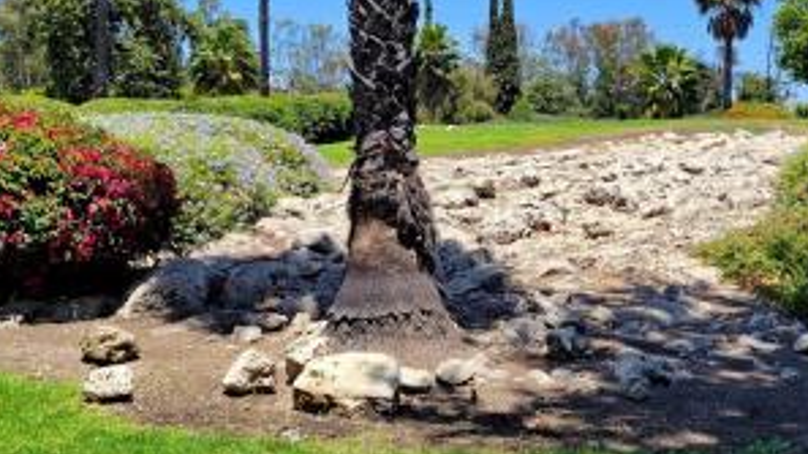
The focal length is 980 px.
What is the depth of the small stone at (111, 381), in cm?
569.1
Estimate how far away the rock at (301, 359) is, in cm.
618.6
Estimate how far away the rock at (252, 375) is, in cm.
585.2
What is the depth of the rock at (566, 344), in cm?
657.4
